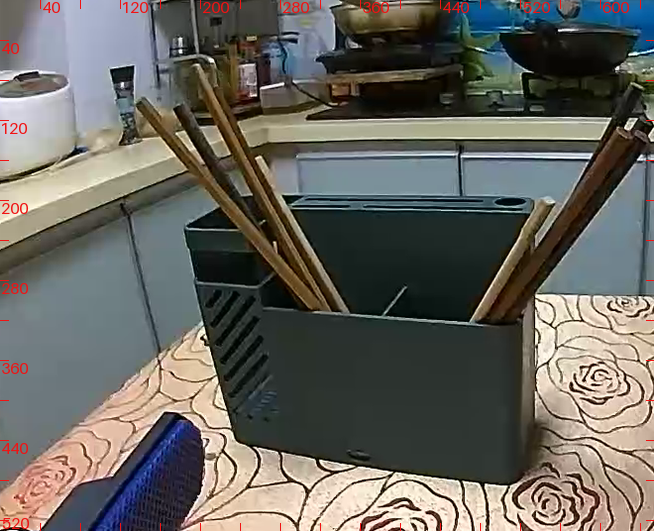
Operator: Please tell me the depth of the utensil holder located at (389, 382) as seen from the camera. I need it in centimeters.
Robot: 35.5
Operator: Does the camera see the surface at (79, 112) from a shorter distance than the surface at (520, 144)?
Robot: nope
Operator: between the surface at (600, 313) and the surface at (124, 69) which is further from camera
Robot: surface at (124, 69)
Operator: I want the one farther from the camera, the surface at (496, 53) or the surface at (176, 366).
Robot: surface at (496, 53)
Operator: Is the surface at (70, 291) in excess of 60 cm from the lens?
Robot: yep
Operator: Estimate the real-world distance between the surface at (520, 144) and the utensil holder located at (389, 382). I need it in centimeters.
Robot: 88.2
